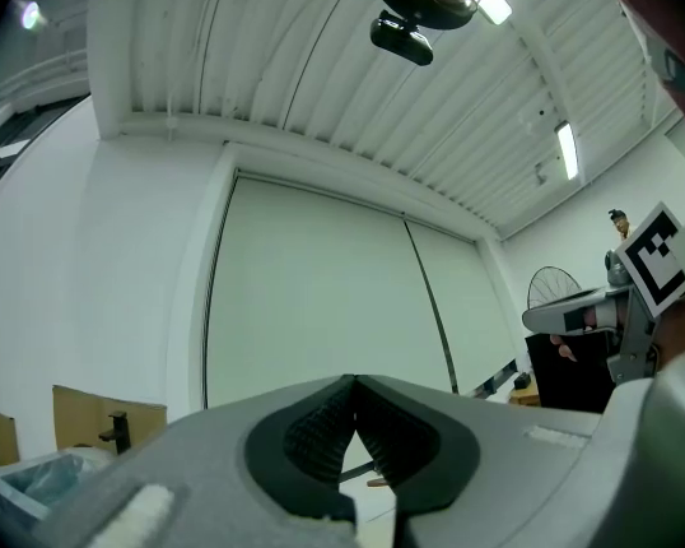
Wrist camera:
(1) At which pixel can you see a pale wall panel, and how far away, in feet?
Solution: (321,303), 3.8 ft
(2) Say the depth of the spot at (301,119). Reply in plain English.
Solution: It's 4.3 ft away.
